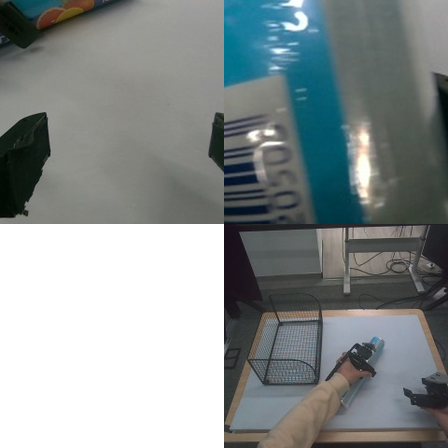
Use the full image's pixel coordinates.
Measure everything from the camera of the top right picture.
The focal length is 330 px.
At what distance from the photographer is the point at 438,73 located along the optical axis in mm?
113

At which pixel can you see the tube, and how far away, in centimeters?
(257, 30), 5.7 centimeters

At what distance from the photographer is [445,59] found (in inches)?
4.53

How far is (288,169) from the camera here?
0.060m

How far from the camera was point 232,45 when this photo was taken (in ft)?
0.190

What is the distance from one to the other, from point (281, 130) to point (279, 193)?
0.039 feet

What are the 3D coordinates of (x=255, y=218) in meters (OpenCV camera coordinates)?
(-0.015, 0.021, 0.062)

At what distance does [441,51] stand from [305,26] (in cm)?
6.9

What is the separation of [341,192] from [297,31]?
1.20 inches

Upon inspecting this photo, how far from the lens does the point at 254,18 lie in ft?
0.187

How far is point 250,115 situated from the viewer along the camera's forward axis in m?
0.059

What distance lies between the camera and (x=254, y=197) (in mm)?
61

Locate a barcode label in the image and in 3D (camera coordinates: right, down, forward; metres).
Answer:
(247, 170), at (-0.017, 0.011, 0.060)

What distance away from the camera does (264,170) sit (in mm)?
60

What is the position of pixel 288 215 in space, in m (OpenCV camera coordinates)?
(-0.009, 0.019, 0.061)
